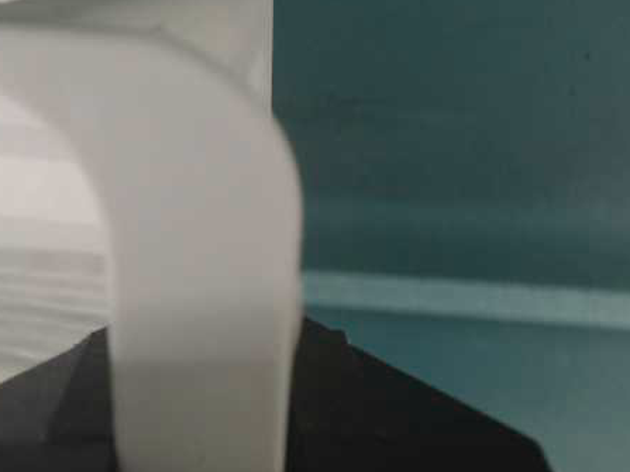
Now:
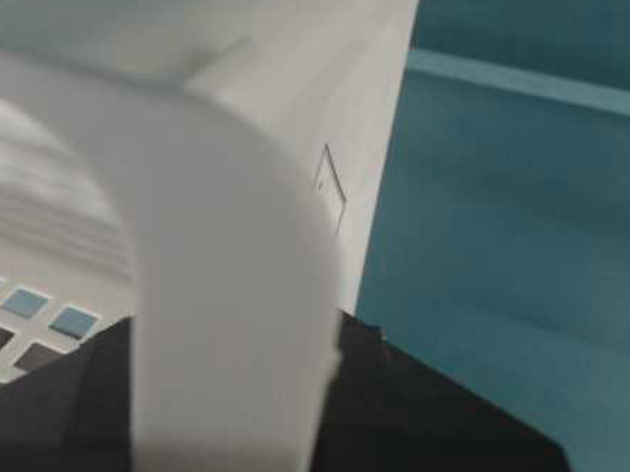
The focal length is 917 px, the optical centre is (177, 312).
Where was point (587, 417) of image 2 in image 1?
out of view
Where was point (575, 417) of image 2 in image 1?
out of view
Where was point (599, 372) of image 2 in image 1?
out of view
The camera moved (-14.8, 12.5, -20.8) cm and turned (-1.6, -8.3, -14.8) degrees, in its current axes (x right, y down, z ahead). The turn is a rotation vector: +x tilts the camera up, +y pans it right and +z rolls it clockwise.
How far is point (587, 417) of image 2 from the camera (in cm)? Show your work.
Match in image 1: out of view, so can't triangulate
Estimated depth ~ 59.5 cm
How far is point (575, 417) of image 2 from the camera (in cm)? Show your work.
Match in image 1: out of view, so can't triangulate
Estimated depth ~ 59.9 cm
